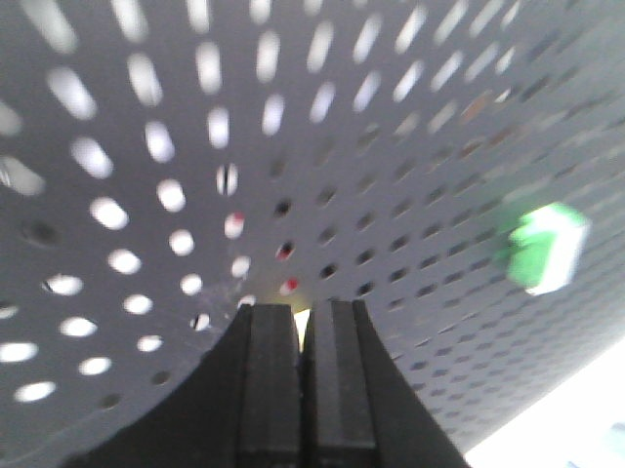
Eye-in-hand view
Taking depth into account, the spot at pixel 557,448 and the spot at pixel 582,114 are 25.1 cm apart.
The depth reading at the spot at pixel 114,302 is 13.4 cm.
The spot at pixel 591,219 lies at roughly 24.8 cm from the camera.
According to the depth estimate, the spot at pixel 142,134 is 11.8 cm from the camera.
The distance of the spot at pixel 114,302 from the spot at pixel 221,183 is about 4.4 cm.
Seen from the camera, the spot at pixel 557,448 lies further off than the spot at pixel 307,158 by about 19.1 cm.
